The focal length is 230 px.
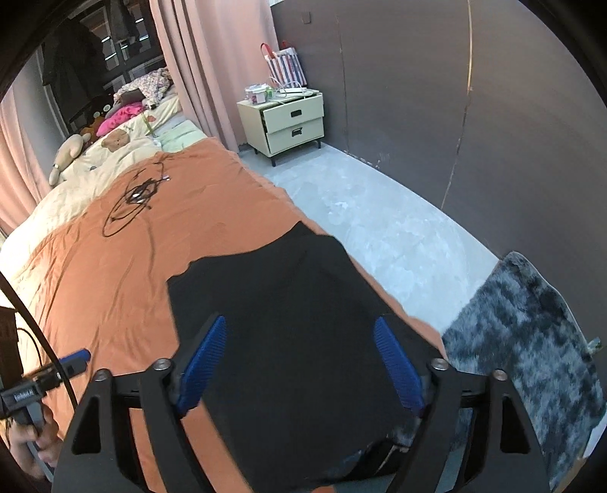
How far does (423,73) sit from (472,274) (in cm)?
98.1

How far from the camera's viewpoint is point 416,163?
1129mm

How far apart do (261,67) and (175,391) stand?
1.746 meters

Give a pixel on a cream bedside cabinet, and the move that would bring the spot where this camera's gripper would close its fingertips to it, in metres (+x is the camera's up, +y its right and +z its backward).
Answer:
(292, 121), offset (0.905, -0.055, -1.227)

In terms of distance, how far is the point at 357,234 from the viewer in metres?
1.158

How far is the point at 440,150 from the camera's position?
37.16 inches

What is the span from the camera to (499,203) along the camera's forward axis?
2.598 ft

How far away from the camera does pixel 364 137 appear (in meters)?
1.339

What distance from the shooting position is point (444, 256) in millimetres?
1010

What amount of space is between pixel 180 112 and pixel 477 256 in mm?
2028

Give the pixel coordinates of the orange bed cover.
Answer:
(113, 273)

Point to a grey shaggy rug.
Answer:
(523, 342)

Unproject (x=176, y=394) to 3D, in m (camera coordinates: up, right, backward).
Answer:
(-0.046, -0.041, -0.061)

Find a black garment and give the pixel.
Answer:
[296,326]

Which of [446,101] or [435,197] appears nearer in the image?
[446,101]

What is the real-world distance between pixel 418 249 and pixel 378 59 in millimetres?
1023

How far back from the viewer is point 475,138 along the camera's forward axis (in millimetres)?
739

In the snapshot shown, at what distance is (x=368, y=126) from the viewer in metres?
1.250

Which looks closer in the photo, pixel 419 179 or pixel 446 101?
pixel 446 101

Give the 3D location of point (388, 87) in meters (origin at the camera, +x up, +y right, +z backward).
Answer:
(0.890, 0.457, -0.953)
